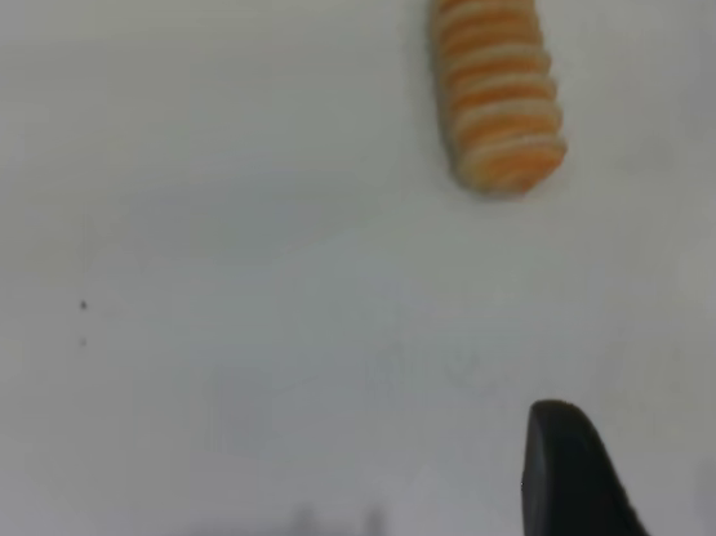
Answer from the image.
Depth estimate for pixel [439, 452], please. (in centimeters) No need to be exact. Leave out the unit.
40
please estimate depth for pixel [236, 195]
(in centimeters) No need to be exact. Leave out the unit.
44
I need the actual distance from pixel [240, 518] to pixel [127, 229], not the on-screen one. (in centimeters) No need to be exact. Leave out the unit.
16
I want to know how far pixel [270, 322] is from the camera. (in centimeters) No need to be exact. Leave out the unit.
41
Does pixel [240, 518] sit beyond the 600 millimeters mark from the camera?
nope
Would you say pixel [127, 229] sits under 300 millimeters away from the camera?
nope
